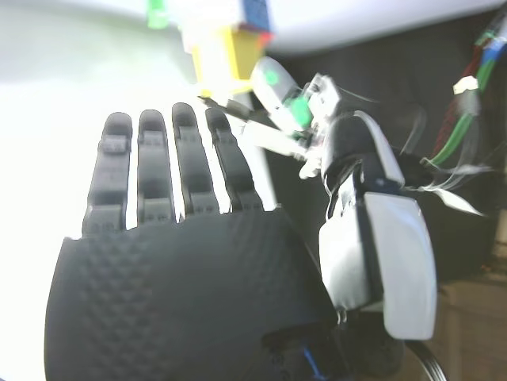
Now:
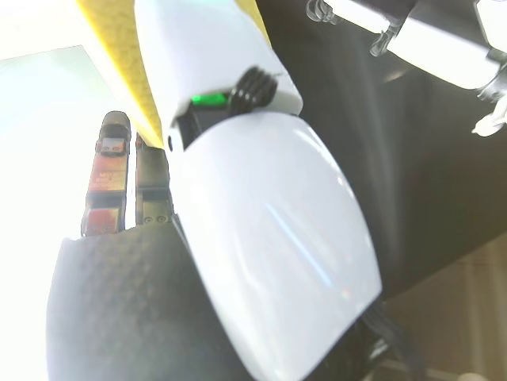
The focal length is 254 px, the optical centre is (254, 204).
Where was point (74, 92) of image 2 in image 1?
[174, 74]
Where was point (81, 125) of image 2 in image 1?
[172, 90]
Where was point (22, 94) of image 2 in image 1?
[152, 65]
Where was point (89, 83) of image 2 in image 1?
[183, 73]
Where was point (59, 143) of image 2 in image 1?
[159, 94]
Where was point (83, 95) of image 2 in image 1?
[178, 77]
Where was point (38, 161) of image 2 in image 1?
[147, 98]
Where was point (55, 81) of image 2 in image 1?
[168, 65]
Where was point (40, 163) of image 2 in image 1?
[147, 99]
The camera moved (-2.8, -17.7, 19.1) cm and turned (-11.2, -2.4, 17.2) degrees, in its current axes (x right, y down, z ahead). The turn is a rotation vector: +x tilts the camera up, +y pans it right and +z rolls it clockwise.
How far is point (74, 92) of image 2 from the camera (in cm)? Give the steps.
Match in image 1: (174, 74)
Lens distortion: too large to triangulate
Estimated depth ≈ 27.0 cm
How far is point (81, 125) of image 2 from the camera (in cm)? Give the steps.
Match in image 1: (172, 90)
Lens distortion: too large to triangulate
Estimated depth ≈ 27.1 cm
